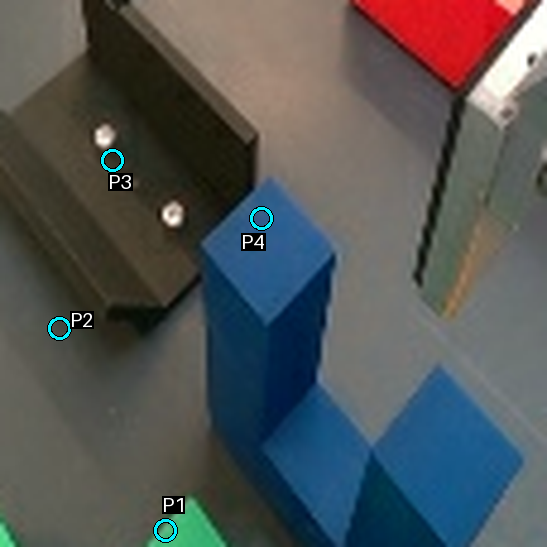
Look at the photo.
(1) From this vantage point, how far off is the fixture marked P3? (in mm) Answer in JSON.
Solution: {"answer_mm": 360}
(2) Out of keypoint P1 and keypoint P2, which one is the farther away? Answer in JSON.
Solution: {"answer": "keypoint P2"}
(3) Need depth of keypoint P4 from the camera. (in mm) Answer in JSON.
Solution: {"answer_mm": 234}
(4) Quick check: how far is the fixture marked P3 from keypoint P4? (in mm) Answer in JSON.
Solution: {"answer_mm": 149}
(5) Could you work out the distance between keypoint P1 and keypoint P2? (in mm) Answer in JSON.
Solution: {"answer_mm": 100}
